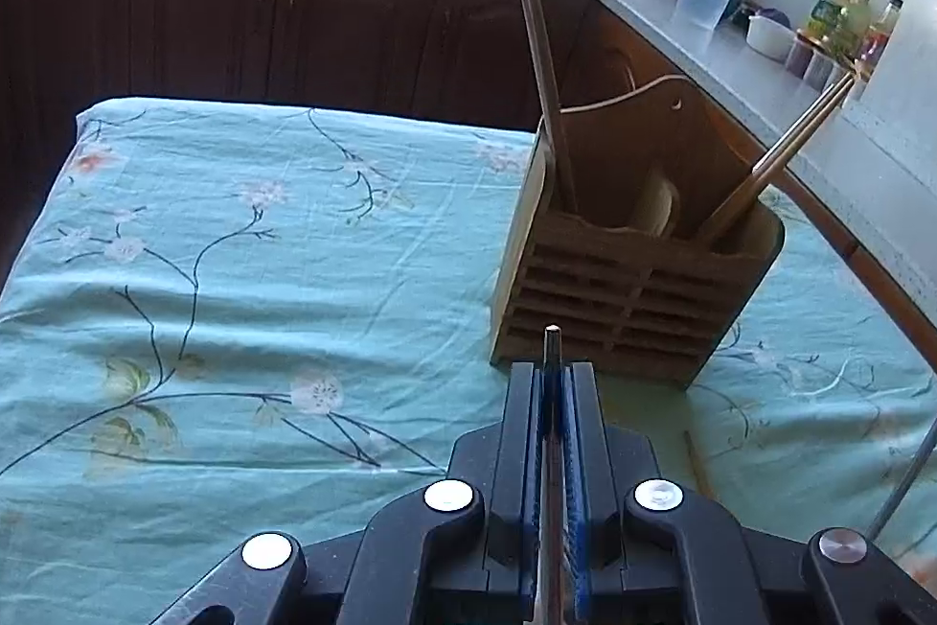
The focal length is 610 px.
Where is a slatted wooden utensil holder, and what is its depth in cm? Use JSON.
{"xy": [641, 303], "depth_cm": 37.7}
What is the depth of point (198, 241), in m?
0.397
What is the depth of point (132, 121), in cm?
48.4
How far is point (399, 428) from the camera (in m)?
0.338
